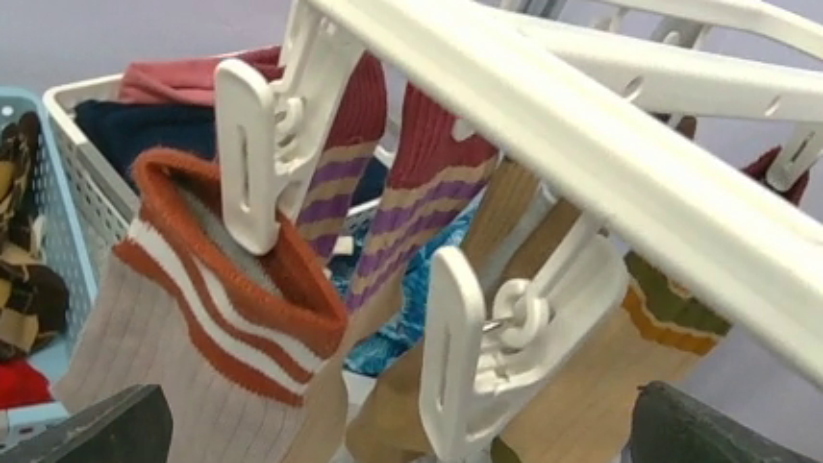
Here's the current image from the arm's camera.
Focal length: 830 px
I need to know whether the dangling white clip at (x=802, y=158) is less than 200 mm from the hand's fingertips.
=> no
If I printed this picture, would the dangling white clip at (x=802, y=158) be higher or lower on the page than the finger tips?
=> higher
